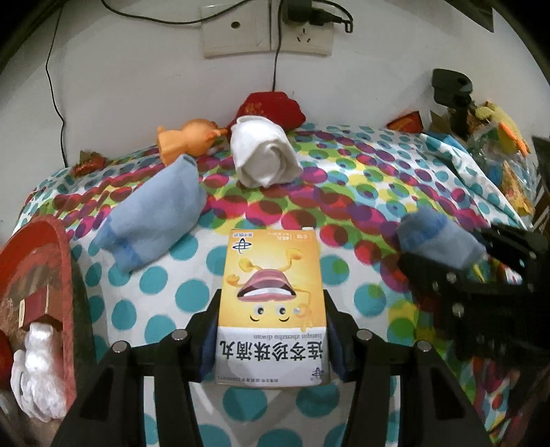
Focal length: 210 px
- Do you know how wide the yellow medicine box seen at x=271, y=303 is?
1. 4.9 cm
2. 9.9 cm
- 1
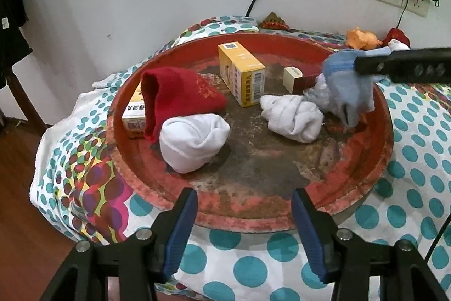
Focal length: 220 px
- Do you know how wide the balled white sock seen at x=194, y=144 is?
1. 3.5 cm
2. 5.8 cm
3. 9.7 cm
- 2
